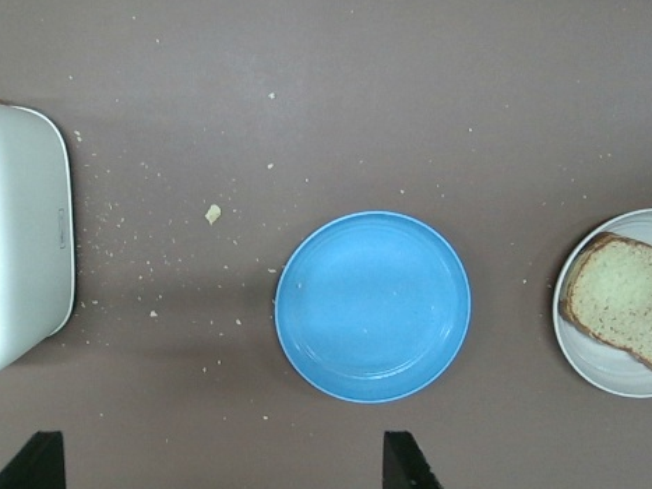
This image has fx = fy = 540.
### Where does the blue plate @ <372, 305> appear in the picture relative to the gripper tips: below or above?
In the picture, the blue plate @ <372, 305> is above the gripper tips.

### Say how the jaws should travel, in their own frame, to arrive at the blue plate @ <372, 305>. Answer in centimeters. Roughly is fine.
The gripper should go 13 centimeters right, 4 centimeters down and 40 centimeters forward.

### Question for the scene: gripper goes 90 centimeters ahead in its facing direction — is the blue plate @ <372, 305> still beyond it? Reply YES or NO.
NO.

